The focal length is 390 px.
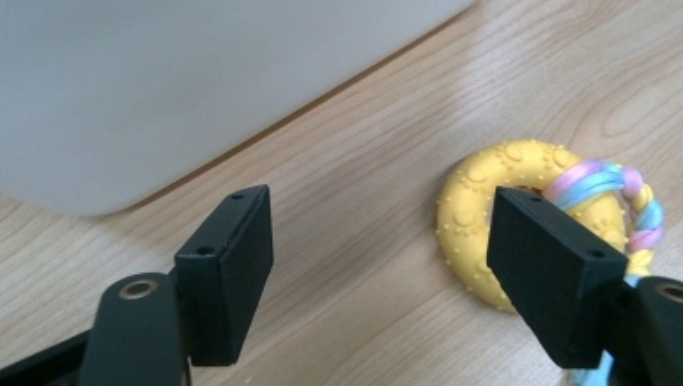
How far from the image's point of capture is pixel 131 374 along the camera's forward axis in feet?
0.167

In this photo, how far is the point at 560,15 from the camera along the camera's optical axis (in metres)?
0.199

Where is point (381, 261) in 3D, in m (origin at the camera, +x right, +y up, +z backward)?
(0.017, -0.028, -0.160)

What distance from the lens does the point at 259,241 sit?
9.4 cm

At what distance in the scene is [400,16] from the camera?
0.160 m

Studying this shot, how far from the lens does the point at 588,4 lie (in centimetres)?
20.1

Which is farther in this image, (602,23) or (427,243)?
(602,23)

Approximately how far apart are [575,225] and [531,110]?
4.73 inches

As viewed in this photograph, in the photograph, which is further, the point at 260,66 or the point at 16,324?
the point at 16,324

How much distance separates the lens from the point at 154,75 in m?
0.113

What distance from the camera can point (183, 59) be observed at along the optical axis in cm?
11.4

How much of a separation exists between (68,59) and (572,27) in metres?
0.220

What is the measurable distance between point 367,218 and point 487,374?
7.6 centimetres

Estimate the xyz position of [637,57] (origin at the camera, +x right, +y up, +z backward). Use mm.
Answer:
(147, 67, -188)

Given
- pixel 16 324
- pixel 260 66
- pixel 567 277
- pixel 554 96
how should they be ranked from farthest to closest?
pixel 554 96
pixel 16 324
pixel 260 66
pixel 567 277

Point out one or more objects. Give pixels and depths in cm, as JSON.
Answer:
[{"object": "white bin", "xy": [145, 66], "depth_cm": 10.9}]

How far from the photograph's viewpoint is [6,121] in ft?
0.326

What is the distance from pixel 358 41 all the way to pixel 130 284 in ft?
0.415
